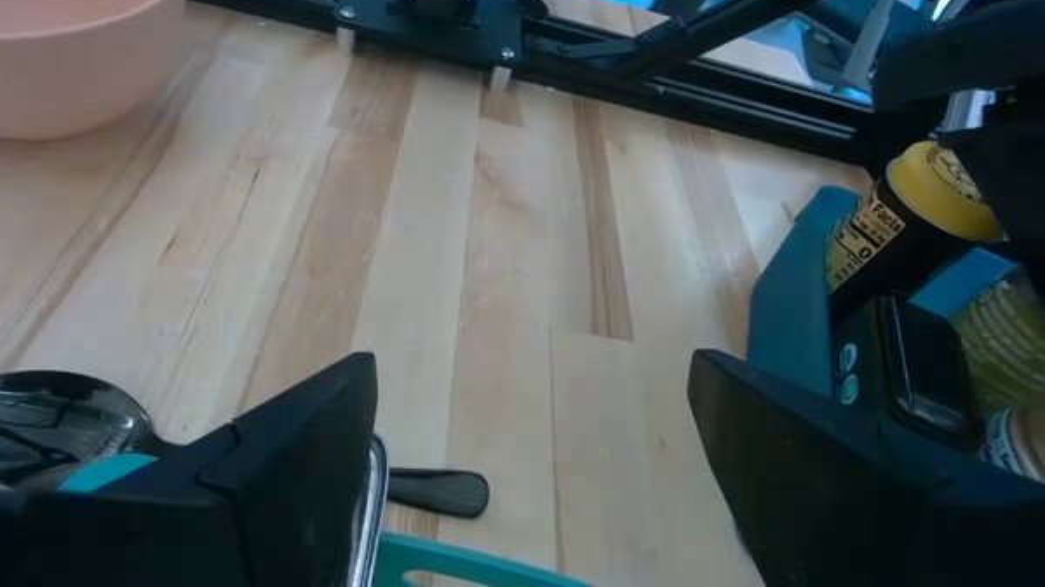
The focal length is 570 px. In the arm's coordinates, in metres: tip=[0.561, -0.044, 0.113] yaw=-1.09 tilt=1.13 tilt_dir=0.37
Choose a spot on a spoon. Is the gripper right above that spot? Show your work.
Spoon: at (32, 422)
Going straight down, the gripper lands at: (446, 567)
Error right in the image ≈ -0.133 m
Error up in the image ≈ 0.024 m
Image right, in the arm's axes = (cos(yaw), sin(yaw)) = (cos(-1.09), sin(-1.09)) = (0.462, -0.887)
Image up, in the arm's axes = (-sin(yaw), cos(yaw)) = (0.887, 0.462)
Move = error right × image right + error up × image up = -0.133 × (0.462, -0.887) + 0.024 × (0.887, 0.462) = (-0.040, 0.129) m
Goal = tip + move = (0.561, -0.044) + (-0.040, 0.129) = (0.521, 0.085) m
Length of the move = √((-0.040)² + 0.129²) = 0.135 m
Lined up (within 0.02 m)? 0.135 ≥ 0.02, so no
